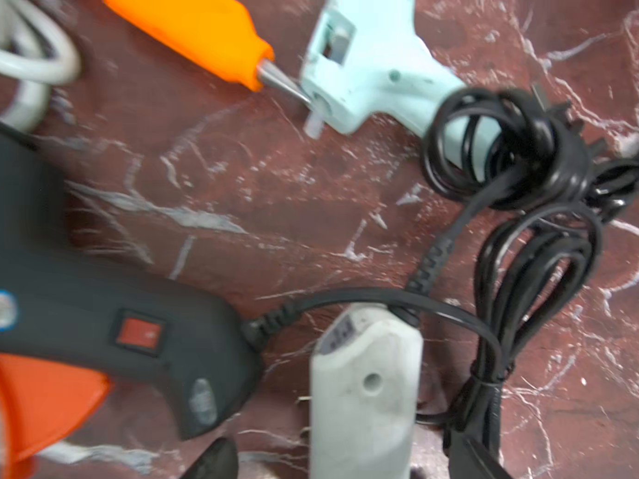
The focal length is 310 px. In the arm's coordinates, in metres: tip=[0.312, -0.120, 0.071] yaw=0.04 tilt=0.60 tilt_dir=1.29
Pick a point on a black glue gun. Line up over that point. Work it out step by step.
Black glue gun: at (45, 304)
Going straight down, the gripper lands at: (344, 448)
Error right in the image ≈ -0.091 m
Error up in the image ≈ 0.042 m
Image right, in the arm's axes = (cos(yaw), sin(yaw)) = (cos(0.04), sin(0.04)) = (0.999, 0.040)
Image up, in the arm's axes = (-sin(yaw), cos(yaw)) = (-0.040, 0.999)
Move = error right · image right + error up · image up = -0.091 · (0.999, 0.040) + 0.042 · (-0.040, 0.999) = (-0.093, 0.038) m
Goal = tip + move = (0.312, -0.120) + (-0.093, 0.038) = (0.219, -0.082) m
Length of the move = √((-0.093)² + 0.038²) = 0.100 m
Lined up to begin with (within 0.02 m)? 0.100 ≥ 0.02, so no
